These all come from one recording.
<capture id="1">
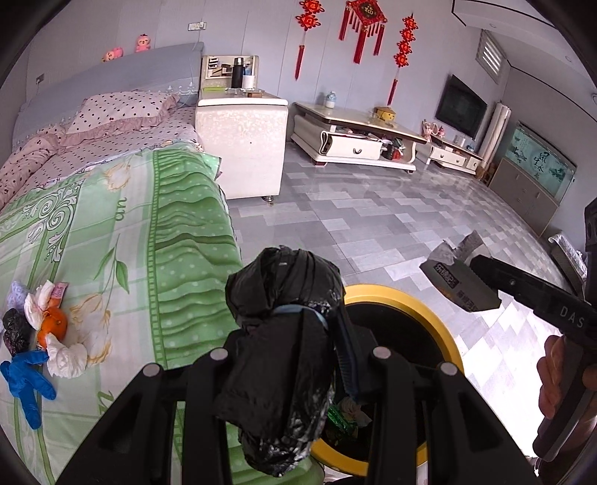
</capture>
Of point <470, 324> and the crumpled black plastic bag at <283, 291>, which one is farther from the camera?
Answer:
point <470, 324>
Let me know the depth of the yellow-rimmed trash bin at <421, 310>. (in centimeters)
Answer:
about 31.9 centimetres
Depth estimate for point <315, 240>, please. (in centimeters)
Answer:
about 115.6 centimetres
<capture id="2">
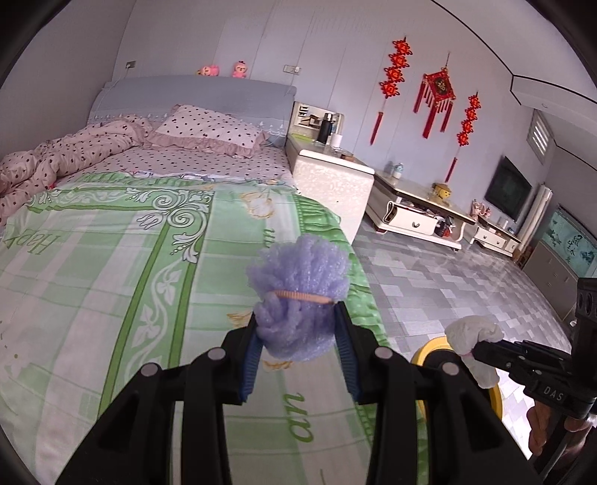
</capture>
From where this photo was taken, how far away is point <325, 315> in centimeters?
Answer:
about 11.0 centimetres
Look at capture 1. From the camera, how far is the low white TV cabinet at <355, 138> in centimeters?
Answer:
about 170.4 centimetres
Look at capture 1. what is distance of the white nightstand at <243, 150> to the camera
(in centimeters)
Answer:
about 103.3 centimetres
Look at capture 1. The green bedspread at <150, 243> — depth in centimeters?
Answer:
about 28.4 centimetres
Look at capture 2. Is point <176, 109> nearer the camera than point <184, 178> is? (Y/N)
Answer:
N
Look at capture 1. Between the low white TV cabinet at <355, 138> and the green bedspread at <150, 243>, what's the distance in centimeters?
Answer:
about 184.2 centimetres
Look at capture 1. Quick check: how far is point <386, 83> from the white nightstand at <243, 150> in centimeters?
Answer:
about 220.8 centimetres
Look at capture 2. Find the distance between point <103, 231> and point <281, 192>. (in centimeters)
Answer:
about 46.2 centimetres
